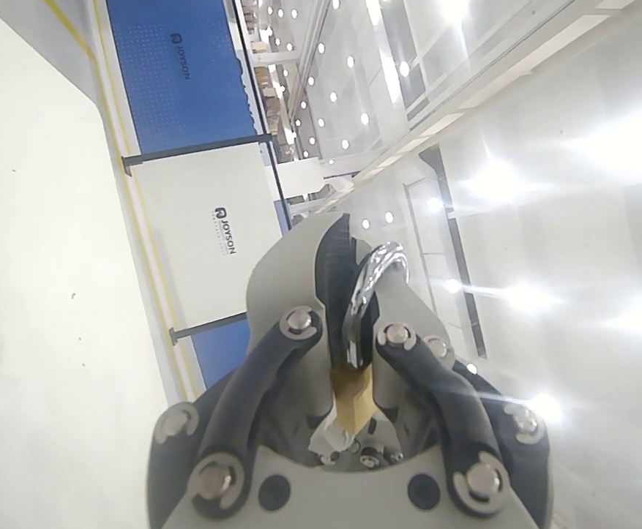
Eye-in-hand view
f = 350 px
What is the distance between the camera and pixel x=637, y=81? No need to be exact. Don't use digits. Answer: three hundred fifty-nine centimetres
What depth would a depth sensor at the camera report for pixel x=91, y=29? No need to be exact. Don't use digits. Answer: two hundred seventy-one centimetres
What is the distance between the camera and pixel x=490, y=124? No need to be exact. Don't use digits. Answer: five hundred forty-one centimetres
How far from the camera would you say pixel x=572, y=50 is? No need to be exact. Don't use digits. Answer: four hundred seven centimetres
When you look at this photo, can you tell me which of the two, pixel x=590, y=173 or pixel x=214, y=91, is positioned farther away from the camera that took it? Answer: pixel x=590, y=173
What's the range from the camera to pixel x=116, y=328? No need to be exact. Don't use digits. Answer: forty-eight centimetres
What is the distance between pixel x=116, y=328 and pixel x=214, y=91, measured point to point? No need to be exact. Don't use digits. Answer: two hundred ninety-three centimetres
